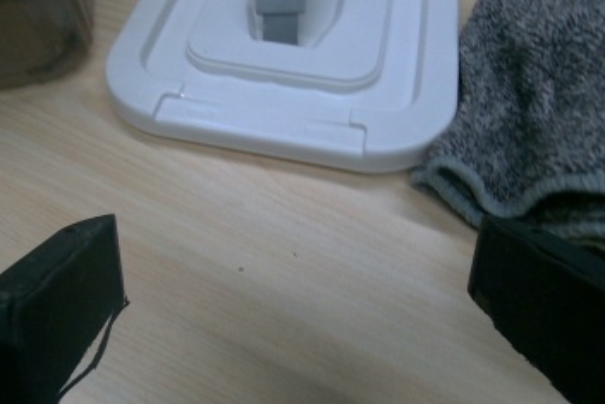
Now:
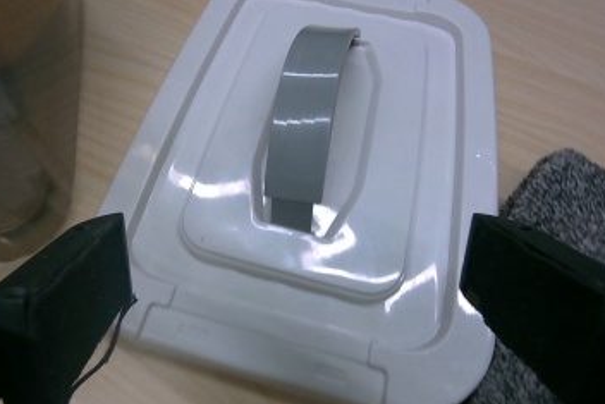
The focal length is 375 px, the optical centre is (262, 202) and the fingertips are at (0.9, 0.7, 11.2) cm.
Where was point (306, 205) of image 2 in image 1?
[292, 16]
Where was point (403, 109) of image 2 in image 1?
out of view
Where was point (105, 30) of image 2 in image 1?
out of view
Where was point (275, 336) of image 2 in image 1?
[270, 113]
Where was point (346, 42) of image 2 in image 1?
out of view
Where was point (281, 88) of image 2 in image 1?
out of view
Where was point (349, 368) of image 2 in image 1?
[334, 130]
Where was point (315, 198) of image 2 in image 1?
[299, 7]
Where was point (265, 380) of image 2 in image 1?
[262, 145]
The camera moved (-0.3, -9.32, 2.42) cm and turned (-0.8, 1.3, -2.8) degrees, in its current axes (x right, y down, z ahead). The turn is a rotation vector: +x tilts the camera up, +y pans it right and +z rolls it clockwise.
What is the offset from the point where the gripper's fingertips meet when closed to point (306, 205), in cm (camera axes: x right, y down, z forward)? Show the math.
Match in image 1: (292, 16)
Lens distortion: small
Corrected for the turn = (292, 16) rotated by (0.8, -1.3, 2.8) degrees = (293, 11)
Disparity in y = 11 − 205 = -194 px
Pixels from centre = 11 − 202 = -191 px
Depth = (focal length × move down − pixels from centre × move ahead) / disparity = (375 × (-9.32) − (-191) × 2.42) / (-194) = (-3495 − (-462.22)) / (-194) = -3032.78 / (-194) = 15.6 cm
Right of the camera = (x − centre x) × depth / focal length = (306 − 262) × 15.6 / 375 = 1.8 cm
Down from the camera = (y − centre y) × depth / focal length = (205 − 202) × 15.6 / 375 = 0.1 cm
From the fingertips = (right, down, depth) − fingertips = (1.8, 0.1, 15.6) − (0.9, 0.7, 11.2) = (0.9, -0.6, 4.4) cm
Between the fingers? no
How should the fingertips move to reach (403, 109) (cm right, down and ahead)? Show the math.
Match in image 1: out of view, so can't triangulate
Depth by eye ≈ 19.4 cm
Right of the camera = (x − centre x) × depth / focal length = (403 − 262) × 19.4 / 375 = 7.3 cm
Down from the camera = (y − centre y) × depth / focal length = (109 − 202) × 19.4 / 375 = -4.8 cm
From the fingertips = (right, down, depth) − fingertips = (7.3, -4.8, 19.4) − (0.9, 0.7, 11.2) = (6.4, -5.5, 8.2) cm
Between the fingers? no
